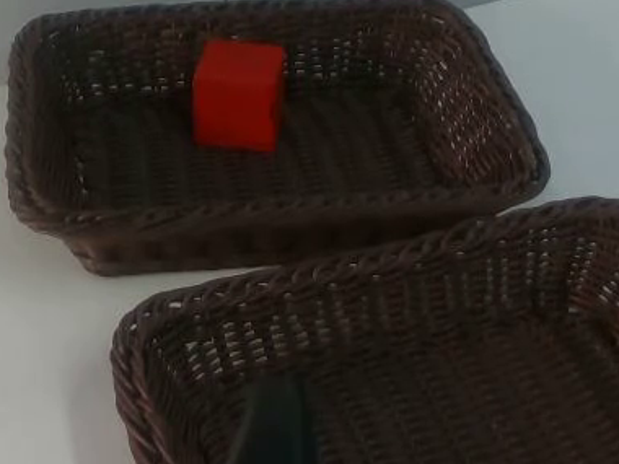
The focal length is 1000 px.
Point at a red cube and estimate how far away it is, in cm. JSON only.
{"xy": [238, 82], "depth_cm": 58.8}
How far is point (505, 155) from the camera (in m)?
0.565
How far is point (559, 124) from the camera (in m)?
0.671
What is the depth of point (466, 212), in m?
0.524
